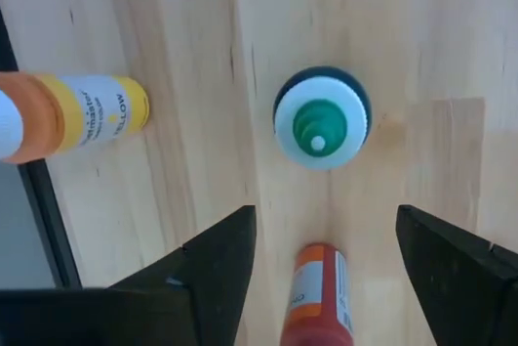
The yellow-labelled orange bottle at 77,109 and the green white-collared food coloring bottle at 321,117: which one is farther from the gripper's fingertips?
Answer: yellow-labelled orange bottle
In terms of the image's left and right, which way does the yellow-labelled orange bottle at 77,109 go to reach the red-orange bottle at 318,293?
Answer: right
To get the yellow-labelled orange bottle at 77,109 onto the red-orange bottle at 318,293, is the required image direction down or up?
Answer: down
